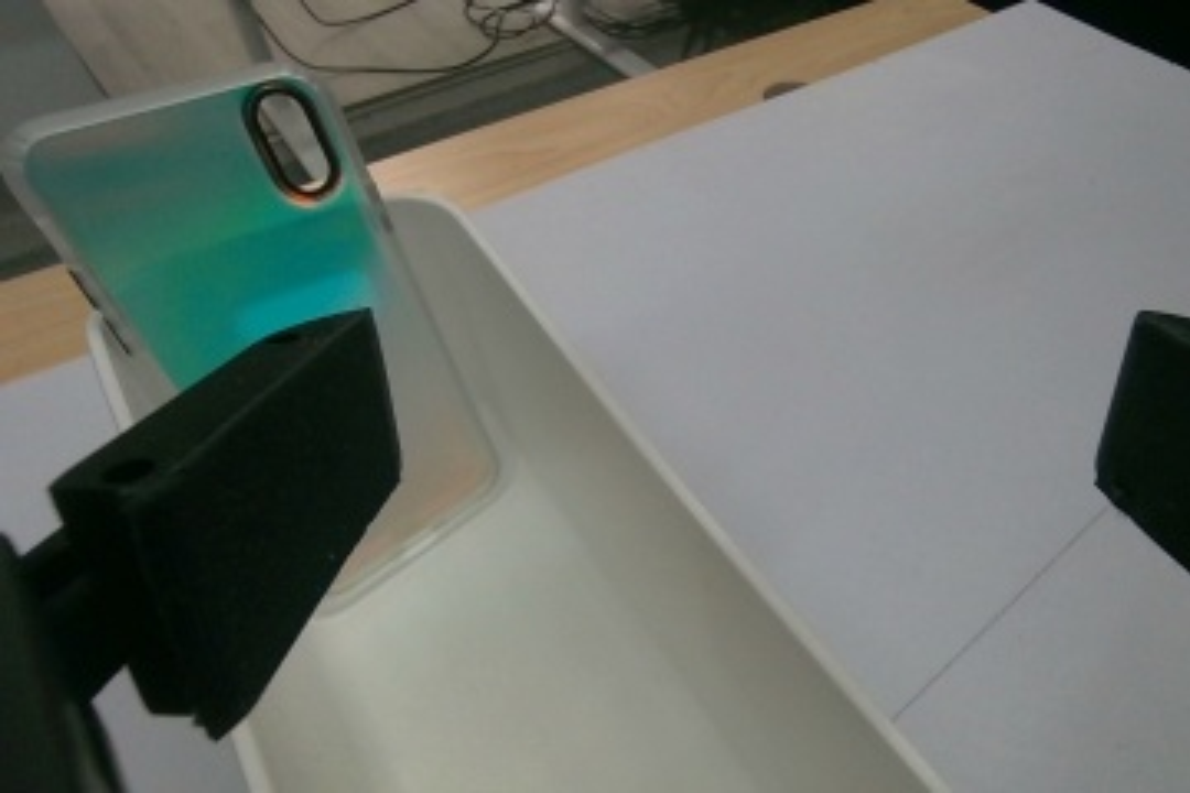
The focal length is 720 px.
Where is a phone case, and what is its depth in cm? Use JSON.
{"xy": [219, 236], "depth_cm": 19.0}
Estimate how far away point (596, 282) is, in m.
0.339
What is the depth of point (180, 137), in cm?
17.4
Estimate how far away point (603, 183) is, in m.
0.390
